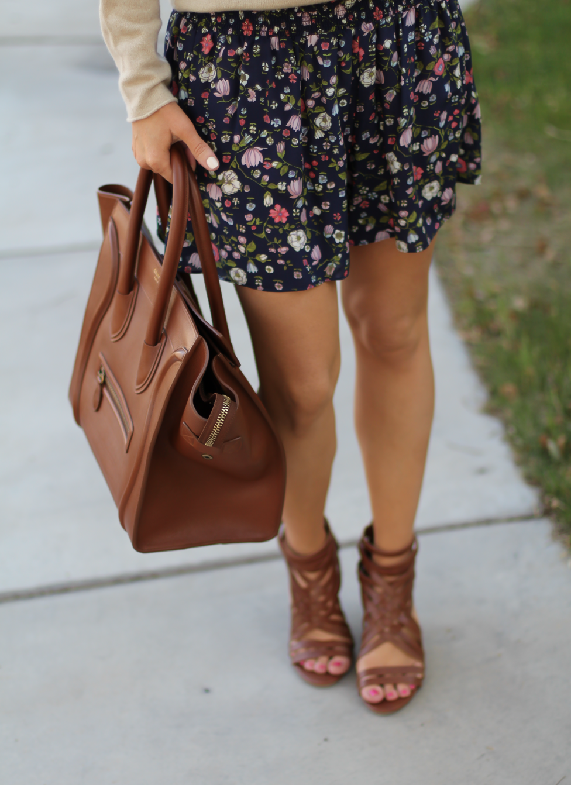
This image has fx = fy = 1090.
Work out how far the brown leather tote bag near (169,385) is from the camera's viewpoint. Give it in centimeters. Answer in JSON.
Answer: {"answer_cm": 103.0}
Is the surface at (300,13) nearer the camera than the brown leather sandal near (388,619) is? Answer in JSON.
Answer: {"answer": true}
Give the depth of the bag top handle near (174,244) relative to the camera. Give it in centimeters. Answer in JSON.
Answer: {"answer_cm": 103.2}
Quick check: how far is the brown leather tote bag near (169,385) from the brown leather sandal near (388,619) (centimeters)? Answer in JSON.
Answer: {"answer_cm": 45.4}
how far away is the surface at (94,660) from the camera in this shot
Give it in centimeters. Answer in JSON.
Answer: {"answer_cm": 135.4}
